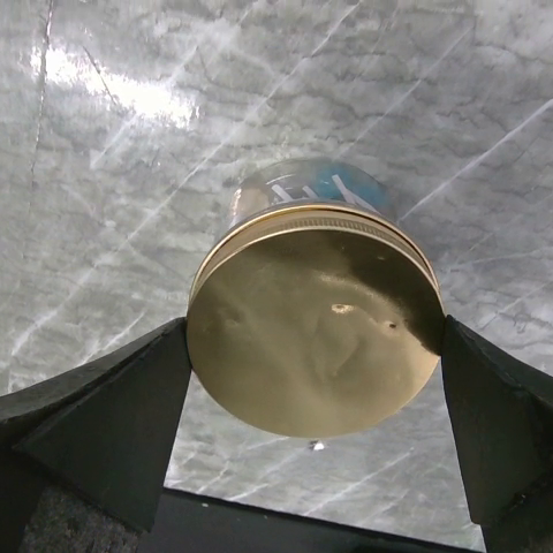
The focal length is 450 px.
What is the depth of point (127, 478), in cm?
10.2
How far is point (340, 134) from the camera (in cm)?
17.5
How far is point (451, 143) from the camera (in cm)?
17.9
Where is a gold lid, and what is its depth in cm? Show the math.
Location: (316, 317)
Edge pixels: (188, 320), (444, 320)
Span in pixels = 444 - 188 = 256 px
True span ≈ 7.8 cm
Depth = focal length * true span / span in pixels = 450 * 7.8 / 256 = 13.7 cm
